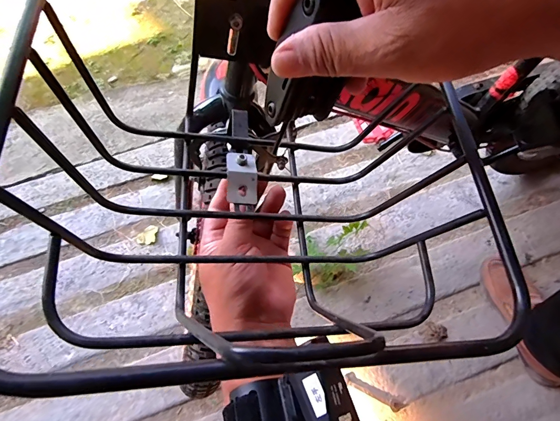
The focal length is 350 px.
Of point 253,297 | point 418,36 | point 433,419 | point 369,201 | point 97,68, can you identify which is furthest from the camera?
point 97,68

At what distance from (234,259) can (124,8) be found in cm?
172.9

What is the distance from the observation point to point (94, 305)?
0.83m

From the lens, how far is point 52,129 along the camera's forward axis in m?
1.14

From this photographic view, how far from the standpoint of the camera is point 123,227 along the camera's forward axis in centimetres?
94.0

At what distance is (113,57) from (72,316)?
106.5 cm

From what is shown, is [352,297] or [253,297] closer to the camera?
[253,297]

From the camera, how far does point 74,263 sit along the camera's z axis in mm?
907

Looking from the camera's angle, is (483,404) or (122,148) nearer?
(483,404)

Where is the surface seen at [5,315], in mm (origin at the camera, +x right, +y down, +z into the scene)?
(-645, 246, 832)

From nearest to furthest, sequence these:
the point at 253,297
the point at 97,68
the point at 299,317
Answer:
the point at 253,297 → the point at 299,317 → the point at 97,68

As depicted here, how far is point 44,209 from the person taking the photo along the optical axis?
98.2 cm

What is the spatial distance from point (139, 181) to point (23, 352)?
19.52 inches

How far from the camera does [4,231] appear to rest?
92.1 centimetres

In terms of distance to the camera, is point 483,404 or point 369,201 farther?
point 369,201

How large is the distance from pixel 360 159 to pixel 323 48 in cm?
83.7

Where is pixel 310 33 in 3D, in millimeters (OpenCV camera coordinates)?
(15, -87, 175)

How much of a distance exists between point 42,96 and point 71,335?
4.855 ft

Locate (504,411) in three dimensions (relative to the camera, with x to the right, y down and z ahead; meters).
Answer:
(0.418, 0.374, 0.661)

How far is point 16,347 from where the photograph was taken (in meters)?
0.80

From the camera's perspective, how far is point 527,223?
0.87m

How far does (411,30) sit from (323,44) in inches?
1.61

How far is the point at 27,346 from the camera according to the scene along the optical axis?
80.4 centimetres
